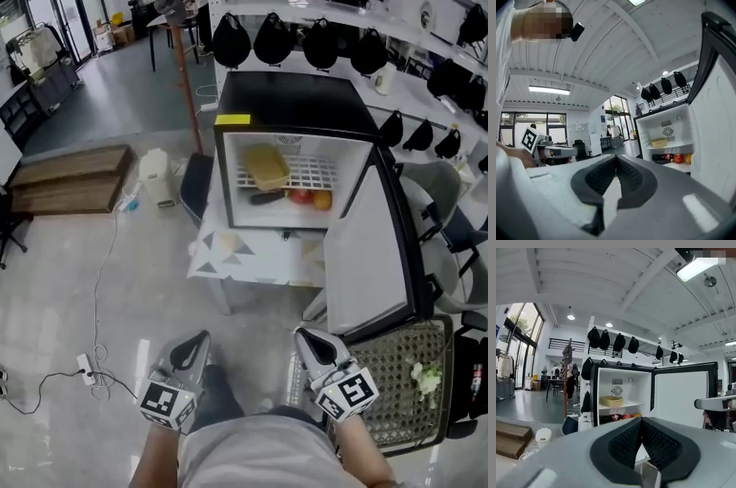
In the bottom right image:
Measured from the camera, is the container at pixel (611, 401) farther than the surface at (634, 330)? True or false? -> False.
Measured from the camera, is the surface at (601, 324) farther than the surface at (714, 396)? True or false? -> True.
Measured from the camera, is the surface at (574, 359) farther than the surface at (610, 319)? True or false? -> True.
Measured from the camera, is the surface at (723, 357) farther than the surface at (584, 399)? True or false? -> True.
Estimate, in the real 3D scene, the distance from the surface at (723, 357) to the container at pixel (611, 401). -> Around 567 cm.
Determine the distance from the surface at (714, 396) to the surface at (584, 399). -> Around 117 cm.
